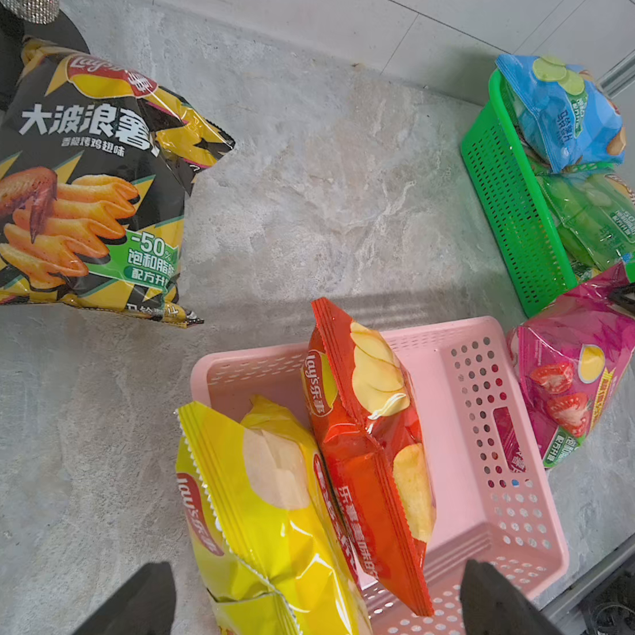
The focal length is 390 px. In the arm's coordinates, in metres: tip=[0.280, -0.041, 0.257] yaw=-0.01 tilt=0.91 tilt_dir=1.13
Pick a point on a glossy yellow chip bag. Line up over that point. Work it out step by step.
Glossy yellow chip bag: at (272, 548)
Where the gripper would land: (232, 545)
Error right in the image ≈ 0.015 m
Error up in the image ≈ -0.002 m
Image right, in the arm's axes = (cos(yaw), sin(yaw)) = (cos(-0.01), sin(-0.01)) = (1.000, -0.010)
Image up, in the arm's axes = (-sin(yaw), cos(yaw)) = (0.010, 1.000)
Move = error right · image right + error up · image up = 0.015 · (1.000, -0.010) + (-0.002) · (0.010, 1.000) = (0.015, -0.002) m
Target = tip + move = (0.280, -0.041) + (0.015, -0.002) = (0.295, -0.043) m
Distance to move = √(0.015² + (-0.002)²) = 0.015 m
Lined up before moving (within 0.02 m)? 0.015 < 0.02, so yes
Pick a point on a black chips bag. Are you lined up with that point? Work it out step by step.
Black chips bag: at (103, 145)
Where the gripper would land: (232, 545)
Error right in the image ≈ -0.081 m
Error up in the image ≈ 0.227 m
Image right, in the arm's axes = (cos(yaw), sin(yaw)) = (cos(-0.01), sin(-0.01)) = (1.000, -0.010)
Image up, in the arm's axes = (-sin(yaw), cos(yaw)) = (0.010, 1.000)
Move = error right · image right + error up · image up = -0.081 · (1.000, -0.010) + 0.227 · (0.010, 1.000) = (-0.079, 0.228) m
Target = tip + move = (0.280, -0.041) + (-0.079, 0.228) = (0.201, 0.187) m
Distance to move = √((-0.079)² + 0.228²) = 0.241 m
Lined up (within 0.02 m)? 0.241 ≥ 0.02, so no
